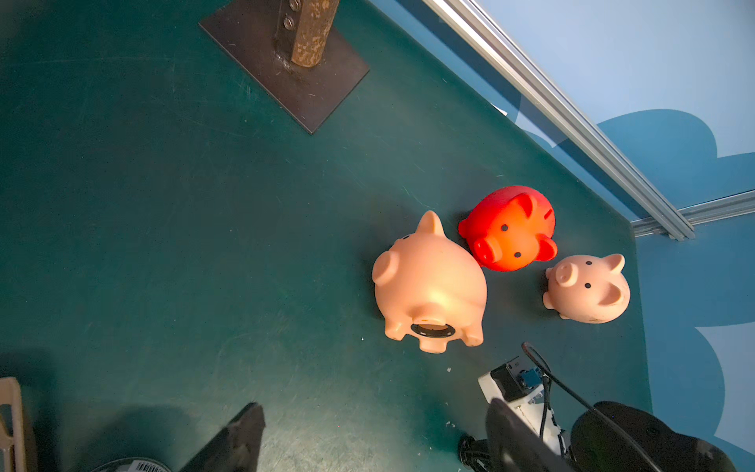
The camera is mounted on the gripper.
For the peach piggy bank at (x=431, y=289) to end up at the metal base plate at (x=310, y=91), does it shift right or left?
left
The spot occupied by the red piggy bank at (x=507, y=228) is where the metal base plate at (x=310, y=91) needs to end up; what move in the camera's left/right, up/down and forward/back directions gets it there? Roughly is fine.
right 24 cm, down 15 cm, forward 1 cm
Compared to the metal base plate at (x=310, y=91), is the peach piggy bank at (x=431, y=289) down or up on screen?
down
